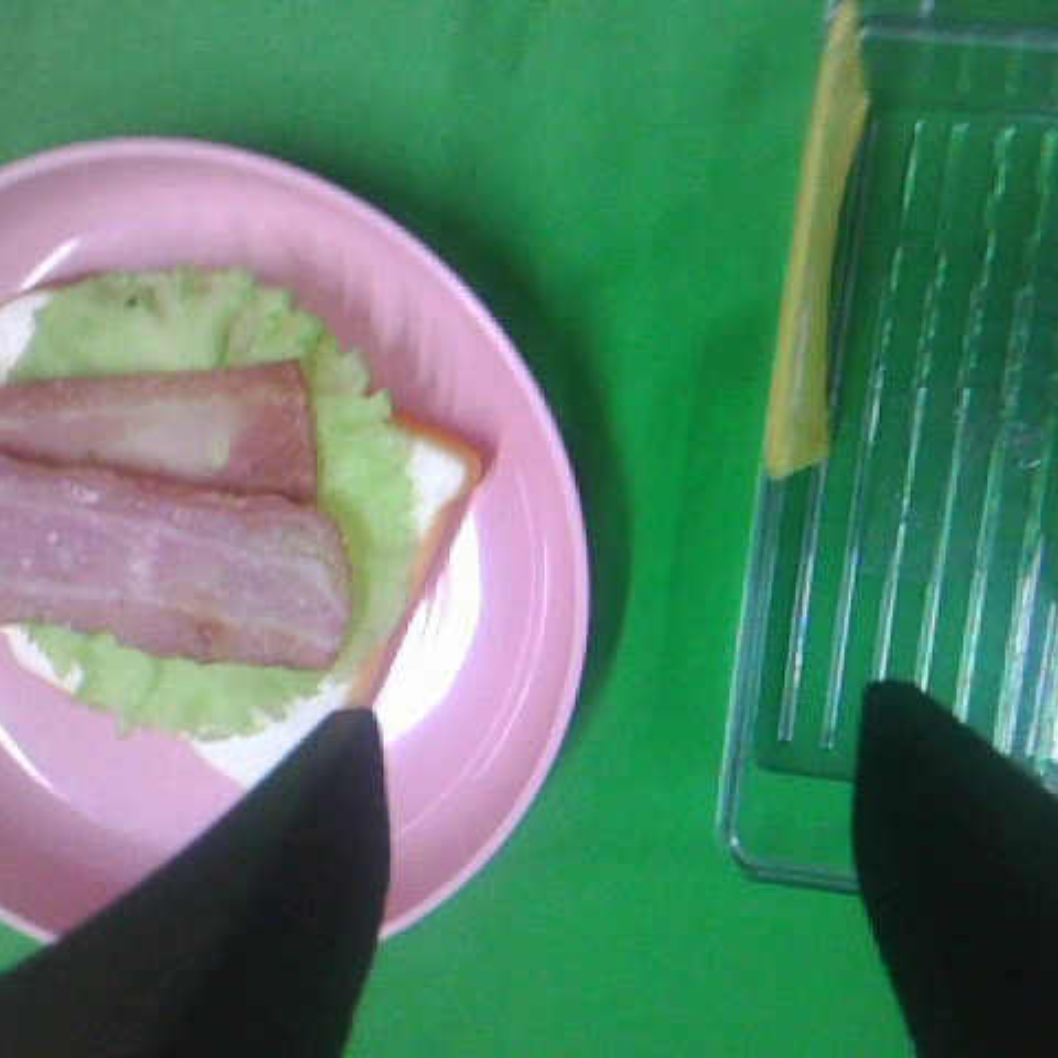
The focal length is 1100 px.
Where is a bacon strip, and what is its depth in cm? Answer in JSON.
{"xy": [206, 574], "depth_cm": 27.8}
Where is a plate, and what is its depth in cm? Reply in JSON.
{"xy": [38, 810], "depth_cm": 30.6}
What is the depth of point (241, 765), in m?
0.29
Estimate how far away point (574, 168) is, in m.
0.28
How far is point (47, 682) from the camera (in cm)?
30.8
